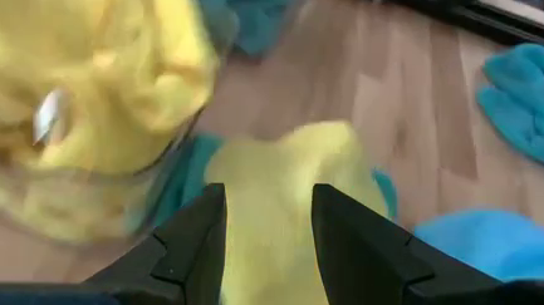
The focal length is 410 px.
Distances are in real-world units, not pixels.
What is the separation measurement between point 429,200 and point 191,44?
261mm

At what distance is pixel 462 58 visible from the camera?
558 mm

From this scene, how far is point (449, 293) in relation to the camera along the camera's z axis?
0.06 m

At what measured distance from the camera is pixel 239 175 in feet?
0.85

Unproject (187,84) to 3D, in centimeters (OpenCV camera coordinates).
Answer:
(-4.5, -3.6, 21.3)

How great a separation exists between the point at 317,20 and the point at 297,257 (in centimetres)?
36.4

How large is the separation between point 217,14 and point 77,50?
238mm

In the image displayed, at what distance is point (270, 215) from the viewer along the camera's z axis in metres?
0.25

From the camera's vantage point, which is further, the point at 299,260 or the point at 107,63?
the point at 299,260

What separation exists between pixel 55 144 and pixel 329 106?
0.963 feet

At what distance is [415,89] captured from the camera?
482mm

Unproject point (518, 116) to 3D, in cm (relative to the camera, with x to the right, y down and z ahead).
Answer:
(27.2, -4.1, 47.2)

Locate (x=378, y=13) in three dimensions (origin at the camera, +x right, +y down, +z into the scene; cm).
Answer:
(14.9, -19.6, 57.7)

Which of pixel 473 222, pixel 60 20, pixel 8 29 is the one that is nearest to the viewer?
pixel 8 29

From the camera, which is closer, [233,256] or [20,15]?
[20,15]

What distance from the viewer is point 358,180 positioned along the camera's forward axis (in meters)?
0.28

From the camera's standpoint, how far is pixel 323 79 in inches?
17.52

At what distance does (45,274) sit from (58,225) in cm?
3.5

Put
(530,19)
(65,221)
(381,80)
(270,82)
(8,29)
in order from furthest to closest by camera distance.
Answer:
(530,19), (381,80), (270,82), (65,221), (8,29)

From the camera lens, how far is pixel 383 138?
0.41m

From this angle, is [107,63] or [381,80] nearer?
[107,63]

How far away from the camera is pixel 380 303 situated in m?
0.07

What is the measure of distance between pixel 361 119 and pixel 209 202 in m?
0.35
